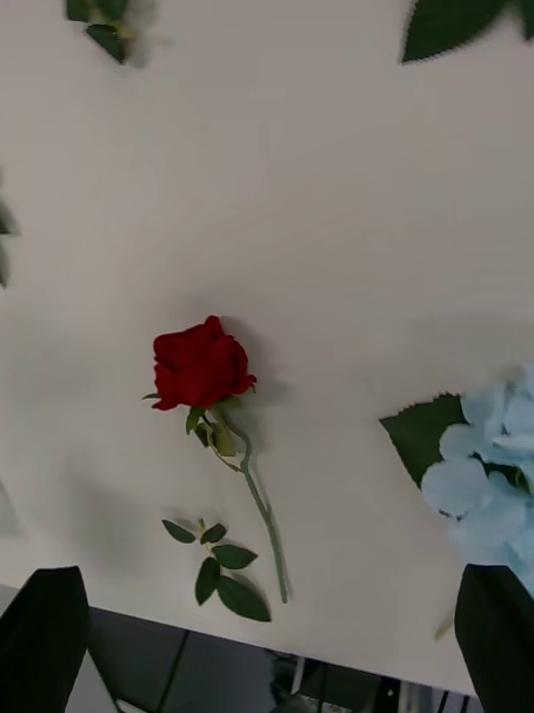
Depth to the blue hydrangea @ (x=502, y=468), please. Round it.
27cm.
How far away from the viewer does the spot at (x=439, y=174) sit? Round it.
28cm.
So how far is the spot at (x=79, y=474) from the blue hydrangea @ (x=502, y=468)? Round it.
53cm.
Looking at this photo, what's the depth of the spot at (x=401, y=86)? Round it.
27cm.
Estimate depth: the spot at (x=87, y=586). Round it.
74cm.
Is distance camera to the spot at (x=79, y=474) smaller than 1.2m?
Yes.
